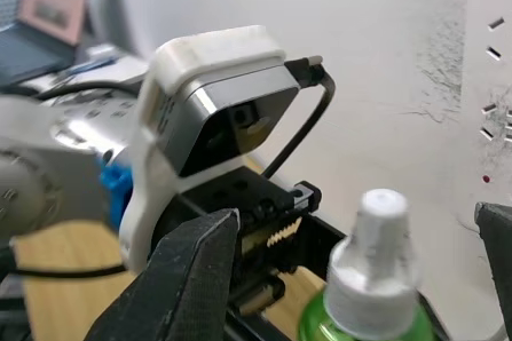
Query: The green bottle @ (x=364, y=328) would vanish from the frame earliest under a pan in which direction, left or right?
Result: left
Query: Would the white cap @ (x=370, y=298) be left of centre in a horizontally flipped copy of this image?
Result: yes
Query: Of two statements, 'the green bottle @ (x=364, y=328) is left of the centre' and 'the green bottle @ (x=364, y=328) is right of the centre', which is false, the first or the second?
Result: the first
